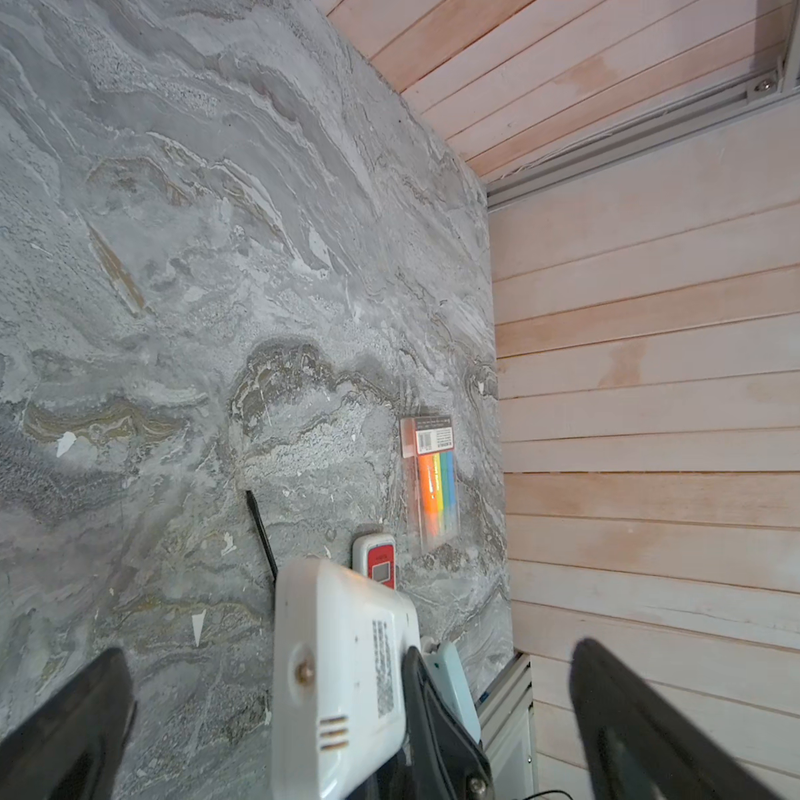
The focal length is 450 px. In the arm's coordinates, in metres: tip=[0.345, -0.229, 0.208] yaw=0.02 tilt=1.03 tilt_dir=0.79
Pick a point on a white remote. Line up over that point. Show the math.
White remote: pixel (339, 665)
Spot straight below the gripper: (28, 576)
Offset right in the image ≈ 0.023 m
Offset up in the image ≈ -0.008 m
Image right, in the arm's axes = (cos(yaw), sin(yaw)) = (cos(0.02), sin(0.02)) = (1.000, 0.020)
Image up, in the arm's axes = (-sin(yaw), cos(yaw)) = (-0.020, 1.000)
Move = offset right × image right + offset up × image up = 0.023 × (1.000, 0.020) + (-0.008) × (-0.020, 1.000) = (0.023, -0.008) m
New position = tip + move = (0.345, -0.229) + (0.023, -0.008) = (0.368, -0.237) m
Distance to move = √(0.023² + (-0.008)²) = 0.024 m
Lined up already (within 0.02 m)? 0.024 ≥ 0.02, so no
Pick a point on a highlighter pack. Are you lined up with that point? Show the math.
Highlighter pack: pixel (436, 477)
Spot straight below the gripper: (28, 576)
Offset right in the image ≈ 0.375 m
Offset up in the image ≈ 0.055 m
Image right, in the arm's axes = (cos(yaw), sin(yaw)) = (cos(0.02), sin(0.02)) = (1.000, 0.020)
Image up, in the arm's axes = (-sin(yaw), cos(yaw)) = (-0.020, 1.000)
Move = offset right × image right + offset up × image up = 0.375 × (1.000, 0.020) + 0.055 × (-0.020, 1.000) = (0.374, 0.062) m
New position = tip + move = (0.345, -0.229) + (0.374, 0.062) = (0.719, -0.167) m
Distance to move = √(0.374² + 0.062²) = 0.379 m
Lined up (within 0.02 m)? 0.379 ≥ 0.02, so no
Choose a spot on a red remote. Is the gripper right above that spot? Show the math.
Red remote: pixel (376, 557)
Spot straight below the gripper: (28, 576)
Offset right in the image ≈ 0.263 m
Offset up in the image ≈ -0.015 m, ignoring height (the point only appears above the landing spot because of the viewpoint)
Image right, in the arm's axes = (cos(yaw), sin(yaw)) = (cos(0.02), sin(0.02)) = (1.000, 0.020)
Image up, in the arm's axes = (-sin(yaw), cos(yaw)) = (-0.020, 1.000)
Move = offset right × image right + offset up × image up = 0.263 × (1.000, 0.020) + (-0.015) × (-0.020, 1.000) = (0.263, -0.010) m
New position = tip + move = (0.345, -0.229) + (0.263, -0.010) = (0.608, -0.239) m
Distance to move = √(0.263² + (-0.010)²) = 0.263 m
Lined up (within 0.02 m)? 0.263 ≥ 0.02, so no
